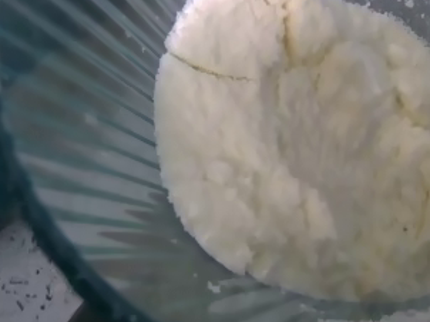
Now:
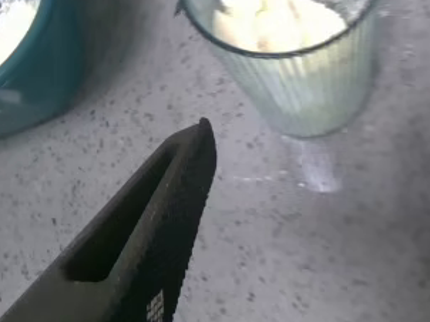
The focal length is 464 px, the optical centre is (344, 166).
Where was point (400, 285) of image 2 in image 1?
out of view
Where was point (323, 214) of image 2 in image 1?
out of view
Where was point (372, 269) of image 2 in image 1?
out of view
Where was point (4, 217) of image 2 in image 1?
out of view
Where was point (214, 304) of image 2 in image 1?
out of view
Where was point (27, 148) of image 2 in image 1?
out of view
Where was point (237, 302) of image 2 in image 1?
out of view
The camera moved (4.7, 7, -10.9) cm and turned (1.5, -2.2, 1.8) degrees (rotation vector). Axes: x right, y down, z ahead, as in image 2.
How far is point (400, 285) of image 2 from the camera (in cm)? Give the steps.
Match in image 1: out of view, so can't triangulate
Estimated depth: about 25.0 cm
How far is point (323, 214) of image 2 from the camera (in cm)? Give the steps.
Match in image 1: out of view, so can't triangulate
Estimated depth: about 26.4 cm
